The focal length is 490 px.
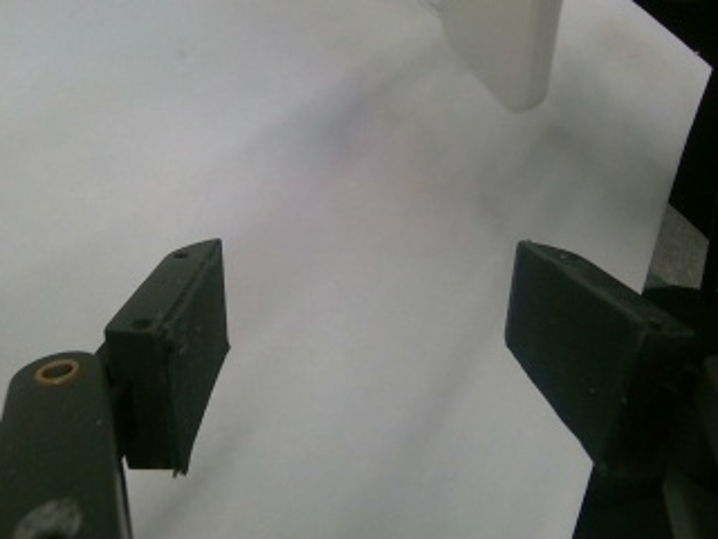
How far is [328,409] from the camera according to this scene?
0.170 meters

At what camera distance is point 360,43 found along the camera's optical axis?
27.1 cm

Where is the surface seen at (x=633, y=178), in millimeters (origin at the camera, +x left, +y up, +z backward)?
(-175, 58, -326)

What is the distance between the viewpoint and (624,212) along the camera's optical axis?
1.001ft

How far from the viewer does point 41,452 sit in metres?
0.052

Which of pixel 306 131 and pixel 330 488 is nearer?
pixel 330 488

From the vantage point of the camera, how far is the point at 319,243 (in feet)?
0.655

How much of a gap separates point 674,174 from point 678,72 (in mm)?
136

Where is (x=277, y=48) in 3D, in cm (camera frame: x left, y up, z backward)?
(4.1, 11.1, -24.1)

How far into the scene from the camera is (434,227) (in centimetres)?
23.2

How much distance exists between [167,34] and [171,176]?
0.079 m

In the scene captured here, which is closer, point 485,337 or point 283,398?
point 283,398

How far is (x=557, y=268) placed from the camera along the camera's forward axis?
9.4 cm

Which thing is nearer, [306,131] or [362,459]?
[362,459]

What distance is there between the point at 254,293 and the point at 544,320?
0.357 feet

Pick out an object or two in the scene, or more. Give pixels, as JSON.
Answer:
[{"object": "case", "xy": [505, 46]}]

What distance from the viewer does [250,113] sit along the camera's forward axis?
215mm

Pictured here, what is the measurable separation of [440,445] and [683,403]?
119 mm
